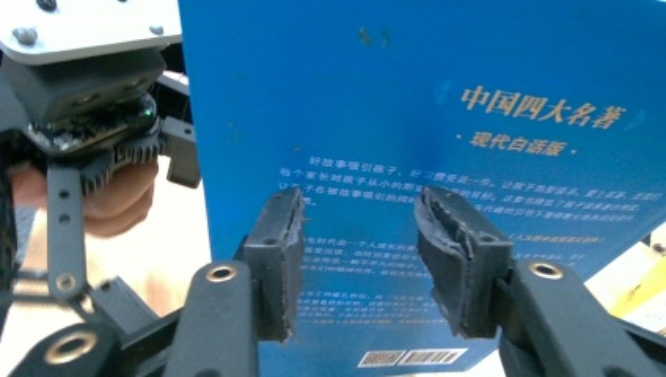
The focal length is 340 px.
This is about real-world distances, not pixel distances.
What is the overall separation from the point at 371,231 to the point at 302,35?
7.5 cm

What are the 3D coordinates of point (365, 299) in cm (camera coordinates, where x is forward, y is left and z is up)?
(17.5, -1.7, -5.6)

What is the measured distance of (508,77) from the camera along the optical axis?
3.93 inches

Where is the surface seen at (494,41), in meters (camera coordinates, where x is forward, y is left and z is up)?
(0.092, -0.044, 0.040)

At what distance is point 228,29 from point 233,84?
0.01 meters

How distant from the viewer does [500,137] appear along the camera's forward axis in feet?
0.37

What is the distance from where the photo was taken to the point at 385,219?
118mm

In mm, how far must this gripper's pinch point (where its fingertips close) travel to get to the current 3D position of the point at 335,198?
12

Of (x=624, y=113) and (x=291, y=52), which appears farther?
(x=624, y=113)

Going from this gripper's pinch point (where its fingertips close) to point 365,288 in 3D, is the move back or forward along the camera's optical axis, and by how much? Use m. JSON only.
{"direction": "forward", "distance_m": 0.056}

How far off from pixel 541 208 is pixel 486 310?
79 mm

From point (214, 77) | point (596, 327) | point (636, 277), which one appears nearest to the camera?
point (596, 327)

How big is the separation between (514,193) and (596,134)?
1.31 inches

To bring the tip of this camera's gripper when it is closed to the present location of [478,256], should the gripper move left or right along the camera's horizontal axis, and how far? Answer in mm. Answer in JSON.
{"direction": "right", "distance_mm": 22}

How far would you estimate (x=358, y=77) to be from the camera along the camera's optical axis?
0.09 meters

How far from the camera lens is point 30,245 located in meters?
0.27

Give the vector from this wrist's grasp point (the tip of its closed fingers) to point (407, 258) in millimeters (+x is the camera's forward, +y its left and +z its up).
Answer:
(38, -24, -22)

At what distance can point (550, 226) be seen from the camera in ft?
0.45

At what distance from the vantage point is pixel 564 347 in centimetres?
5.1

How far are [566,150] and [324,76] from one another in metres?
0.09

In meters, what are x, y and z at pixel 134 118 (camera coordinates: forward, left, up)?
(0.154, 0.090, 0.032)

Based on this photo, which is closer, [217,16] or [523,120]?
[217,16]

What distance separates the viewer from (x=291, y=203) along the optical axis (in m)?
0.09

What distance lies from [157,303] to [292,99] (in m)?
0.23

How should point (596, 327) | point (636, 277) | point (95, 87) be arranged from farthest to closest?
point (636, 277)
point (95, 87)
point (596, 327)

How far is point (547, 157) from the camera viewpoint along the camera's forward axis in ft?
0.40

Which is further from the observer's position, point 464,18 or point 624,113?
point 624,113
